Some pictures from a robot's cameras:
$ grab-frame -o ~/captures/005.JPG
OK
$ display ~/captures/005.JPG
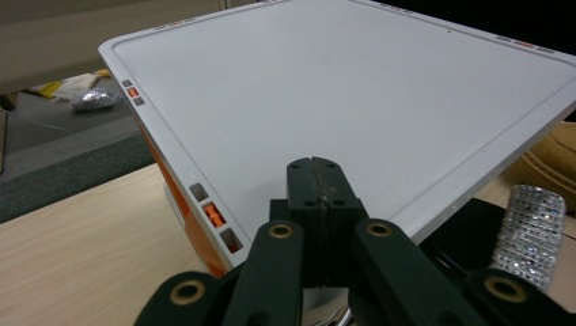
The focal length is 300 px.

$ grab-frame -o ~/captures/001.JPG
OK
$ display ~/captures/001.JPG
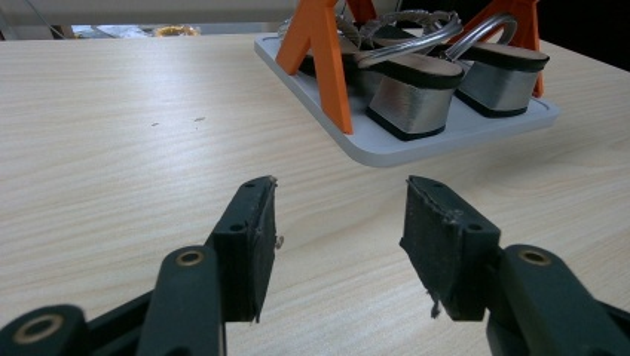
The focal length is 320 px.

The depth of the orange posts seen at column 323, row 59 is 245 mm.
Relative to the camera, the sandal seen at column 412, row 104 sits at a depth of 232 mm.
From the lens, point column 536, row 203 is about 226 mm away.
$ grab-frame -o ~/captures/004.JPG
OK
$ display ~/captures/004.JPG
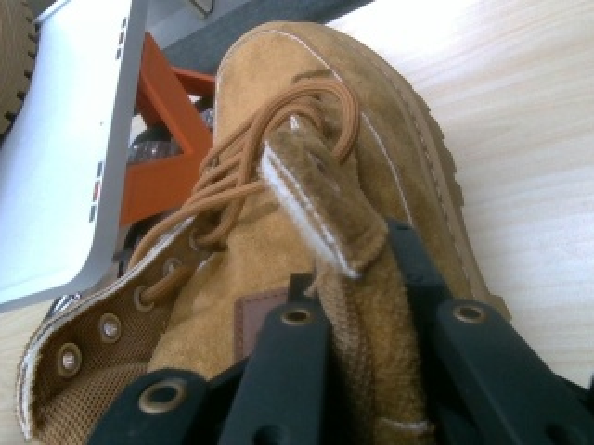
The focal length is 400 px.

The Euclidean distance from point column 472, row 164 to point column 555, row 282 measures 100 mm.
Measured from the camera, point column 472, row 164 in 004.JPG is 287 mm away.
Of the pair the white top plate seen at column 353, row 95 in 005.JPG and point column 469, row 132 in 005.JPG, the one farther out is the white top plate seen at column 353, row 95 in 005.JPG.
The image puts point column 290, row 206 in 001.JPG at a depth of 193 mm.
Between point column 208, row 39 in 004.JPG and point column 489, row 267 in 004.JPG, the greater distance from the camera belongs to point column 208, row 39 in 004.JPG.
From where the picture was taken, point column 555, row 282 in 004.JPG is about 236 mm away.
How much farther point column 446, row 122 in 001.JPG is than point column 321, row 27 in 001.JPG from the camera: 39 mm.
